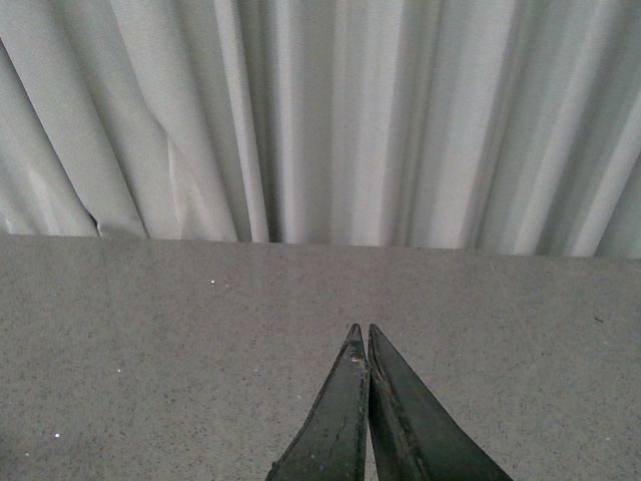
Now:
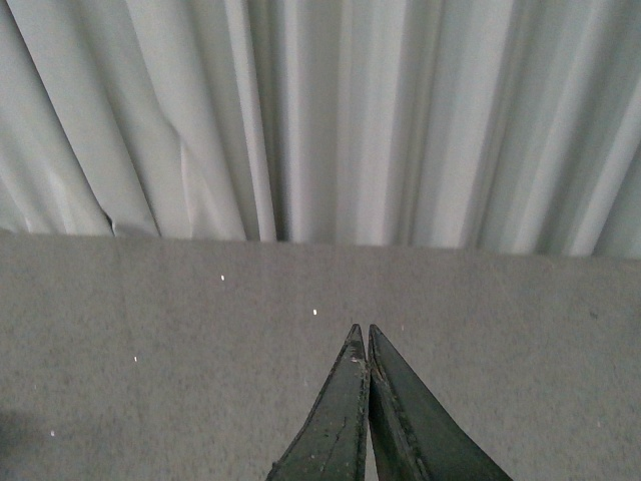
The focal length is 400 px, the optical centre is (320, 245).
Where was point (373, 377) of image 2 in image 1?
on the gripper
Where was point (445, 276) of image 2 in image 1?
[444, 278]
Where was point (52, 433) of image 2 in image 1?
[27, 454]
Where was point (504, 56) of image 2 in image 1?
[507, 49]
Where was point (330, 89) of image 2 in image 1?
[324, 84]
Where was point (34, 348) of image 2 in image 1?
[10, 359]
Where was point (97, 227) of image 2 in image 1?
[82, 228]
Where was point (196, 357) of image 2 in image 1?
[184, 367]
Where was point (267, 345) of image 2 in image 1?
[259, 354]
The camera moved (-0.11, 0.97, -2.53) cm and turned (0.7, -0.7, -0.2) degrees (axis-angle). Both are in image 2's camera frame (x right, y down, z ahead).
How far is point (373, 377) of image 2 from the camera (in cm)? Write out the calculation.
Same point in image 1: it moves with the camera, so can't triangulate
Depth by eye ≈ 8.1 cm
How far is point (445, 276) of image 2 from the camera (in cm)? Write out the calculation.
Same point in image 1: (444, 278)
Lens distortion: small
With the camera's turn undone = (444, 278) rotated by (-0.7, 0.7, 0.2) degrees = (449, 284)
Shift in y = 284 - 276 = 8 px, too small to triangulate
Depth by eye ≈ 61.3 cm
